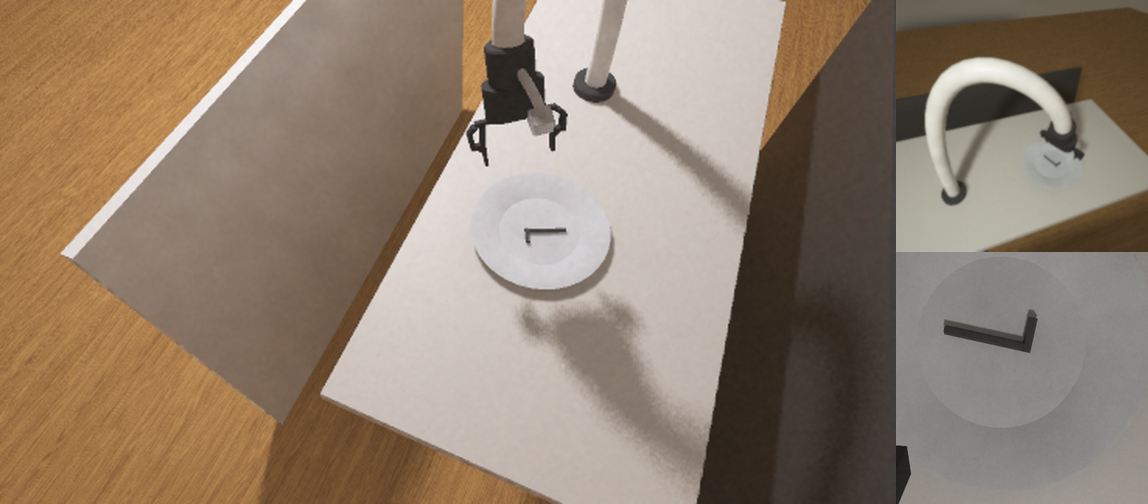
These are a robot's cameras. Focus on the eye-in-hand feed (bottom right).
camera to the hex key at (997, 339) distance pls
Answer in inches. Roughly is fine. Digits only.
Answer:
10
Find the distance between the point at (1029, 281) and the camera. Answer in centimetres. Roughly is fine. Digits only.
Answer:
26
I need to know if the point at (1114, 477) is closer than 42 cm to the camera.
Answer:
Yes.
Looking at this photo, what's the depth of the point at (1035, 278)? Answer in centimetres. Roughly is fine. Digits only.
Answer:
26
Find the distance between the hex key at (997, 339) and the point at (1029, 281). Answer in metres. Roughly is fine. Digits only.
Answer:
0.06
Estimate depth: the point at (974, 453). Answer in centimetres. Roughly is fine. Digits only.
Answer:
27
